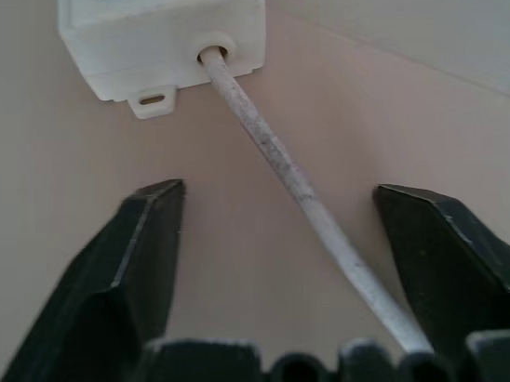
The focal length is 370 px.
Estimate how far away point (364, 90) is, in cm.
12.9
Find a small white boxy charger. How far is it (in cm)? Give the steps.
Location: (146, 1)
Endpoints: (59, 26), (264, 26)
Apparent size = 264 - 59 = 205 px
Actual size ≈ 5.9 cm
Depth = focal length · actual size / apparent size = 370 · 5.9 / 205 = 10.6 cm
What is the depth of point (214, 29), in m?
0.110
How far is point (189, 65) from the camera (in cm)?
11.7
